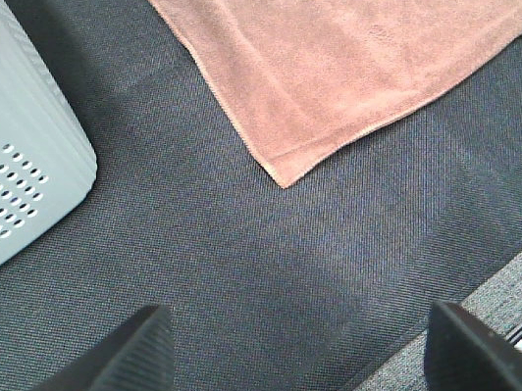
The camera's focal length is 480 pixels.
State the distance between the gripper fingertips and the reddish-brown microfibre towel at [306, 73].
~0.323 meters
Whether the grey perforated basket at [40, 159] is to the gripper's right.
no
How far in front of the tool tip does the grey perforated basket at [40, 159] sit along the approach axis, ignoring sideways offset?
~0.193 meters
